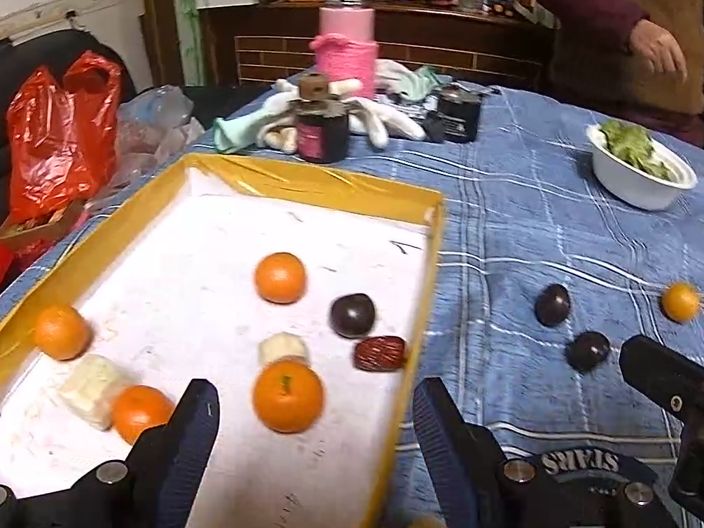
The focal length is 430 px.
Operator: When the yellow box at <302, 183> is moved to the orange at <287, 395>, is the motion up or down in the image?
Robot: Down
Operator: Is a finger opening of 1.9 cm too small for the orange at <287, 395>? Return a boolean.
Robot: True
Operator: Is the orange at <287, 395> a place that the yellow box at <302, 183> reaches by moving closer to the camera or farther from the camera?
Robot: Closer
Operator: The camera is staying still. Which way should the yellow-rimmed tray at <162, 287> move so it's centred from side to side in the photo?
Robot: Right
